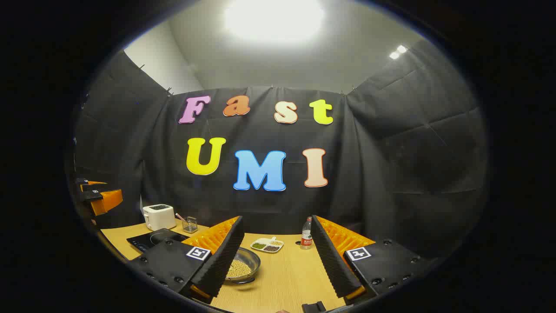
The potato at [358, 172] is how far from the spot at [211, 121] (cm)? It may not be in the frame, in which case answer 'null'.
null
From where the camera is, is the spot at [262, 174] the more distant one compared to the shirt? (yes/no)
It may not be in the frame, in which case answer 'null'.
null
What depth does the camera see the spot at [211, 147] at (cm)?
97.3 centimeters
